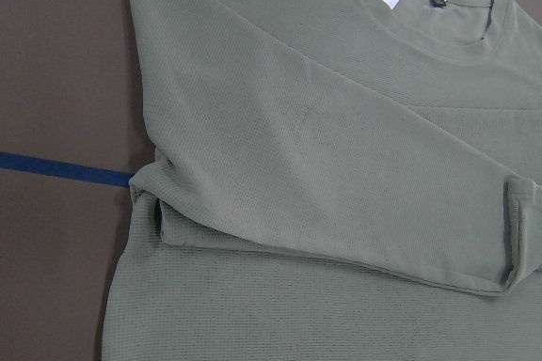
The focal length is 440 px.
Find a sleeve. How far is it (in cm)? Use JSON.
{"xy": [287, 156], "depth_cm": 34.3}
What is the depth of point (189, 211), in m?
0.284
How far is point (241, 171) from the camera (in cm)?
32.5
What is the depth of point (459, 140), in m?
0.421
